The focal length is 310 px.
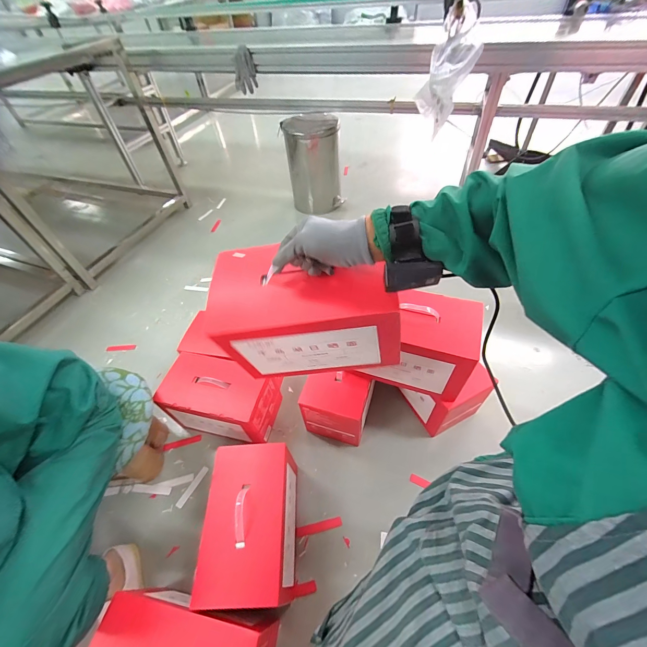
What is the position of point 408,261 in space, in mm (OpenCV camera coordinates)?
(104, -76, 376)

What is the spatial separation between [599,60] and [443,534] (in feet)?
5.094

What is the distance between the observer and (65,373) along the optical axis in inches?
23.91

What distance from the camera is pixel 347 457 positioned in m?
0.917

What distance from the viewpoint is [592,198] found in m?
0.233

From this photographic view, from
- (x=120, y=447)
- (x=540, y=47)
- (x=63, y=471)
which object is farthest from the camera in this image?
(x=540, y=47)

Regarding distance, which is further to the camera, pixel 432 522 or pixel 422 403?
pixel 422 403

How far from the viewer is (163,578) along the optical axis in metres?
0.779

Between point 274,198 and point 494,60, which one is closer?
point 494,60

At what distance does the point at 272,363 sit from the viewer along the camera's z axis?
0.577m

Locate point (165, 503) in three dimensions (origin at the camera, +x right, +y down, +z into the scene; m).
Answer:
(-0.452, 0.515, 0.883)

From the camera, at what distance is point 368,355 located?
1.800 ft

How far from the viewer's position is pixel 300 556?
0.772m

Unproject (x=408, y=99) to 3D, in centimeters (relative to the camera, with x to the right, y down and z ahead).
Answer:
(40.9, -107.1, 147.7)

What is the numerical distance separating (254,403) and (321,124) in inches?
63.26

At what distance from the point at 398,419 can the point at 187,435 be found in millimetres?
698

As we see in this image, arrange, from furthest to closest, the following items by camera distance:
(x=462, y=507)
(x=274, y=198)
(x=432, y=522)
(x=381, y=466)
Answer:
(x=274, y=198) > (x=381, y=466) > (x=432, y=522) > (x=462, y=507)

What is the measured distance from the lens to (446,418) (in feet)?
2.798

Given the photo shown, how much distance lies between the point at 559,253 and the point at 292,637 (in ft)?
2.944

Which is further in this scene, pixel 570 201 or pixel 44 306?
pixel 44 306

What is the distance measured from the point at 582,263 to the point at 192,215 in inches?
86.93

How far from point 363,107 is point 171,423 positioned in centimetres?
173.6

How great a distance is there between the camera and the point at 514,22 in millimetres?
1340
